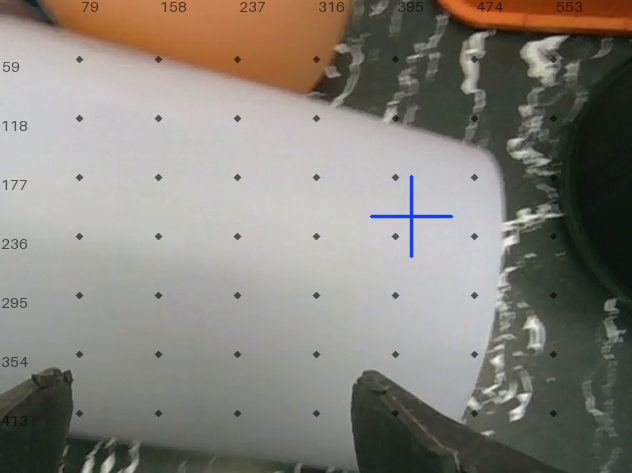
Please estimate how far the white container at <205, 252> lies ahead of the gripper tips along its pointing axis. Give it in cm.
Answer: 9.5 cm
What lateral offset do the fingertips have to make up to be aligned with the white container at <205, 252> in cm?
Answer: 0.5 cm left
